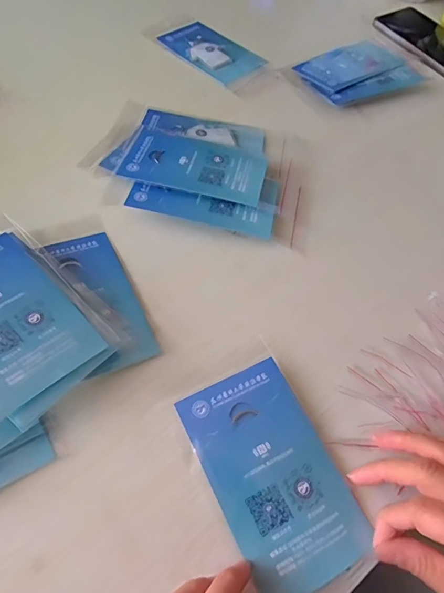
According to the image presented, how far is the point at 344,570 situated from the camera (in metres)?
0.246

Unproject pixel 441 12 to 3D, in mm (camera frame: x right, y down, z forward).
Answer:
(326, -421, 606)

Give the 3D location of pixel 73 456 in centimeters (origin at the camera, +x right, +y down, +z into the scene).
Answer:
(-10.1, 10.9, 27.7)

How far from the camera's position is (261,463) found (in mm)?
268

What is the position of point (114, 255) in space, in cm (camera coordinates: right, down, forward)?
(-9.5, -3.6, 35.8)

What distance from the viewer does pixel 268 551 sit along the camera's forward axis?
9.65 inches

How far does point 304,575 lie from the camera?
0.243 meters

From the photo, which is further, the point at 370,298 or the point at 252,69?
the point at 252,69

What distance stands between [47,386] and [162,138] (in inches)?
10.78

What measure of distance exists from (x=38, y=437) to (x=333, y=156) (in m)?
0.388

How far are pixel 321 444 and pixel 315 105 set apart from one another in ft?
1.276

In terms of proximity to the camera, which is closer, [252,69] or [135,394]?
[135,394]

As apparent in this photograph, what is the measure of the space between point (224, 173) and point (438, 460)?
293mm

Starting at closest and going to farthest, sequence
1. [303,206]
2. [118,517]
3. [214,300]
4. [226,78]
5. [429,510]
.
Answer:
[429,510] → [118,517] → [214,300] → [303,206] → [226,78]

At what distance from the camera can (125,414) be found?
0.943 ft

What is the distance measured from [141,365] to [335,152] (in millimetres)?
313

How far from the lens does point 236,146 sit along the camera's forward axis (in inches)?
16.92

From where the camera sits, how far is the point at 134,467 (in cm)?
27.3

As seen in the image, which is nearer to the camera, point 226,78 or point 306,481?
point 306,481

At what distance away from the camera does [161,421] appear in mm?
282

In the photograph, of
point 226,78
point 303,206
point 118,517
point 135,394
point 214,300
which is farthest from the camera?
point 226,78

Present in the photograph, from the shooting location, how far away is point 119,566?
0.815 ft

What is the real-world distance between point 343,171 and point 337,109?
0.093 metres
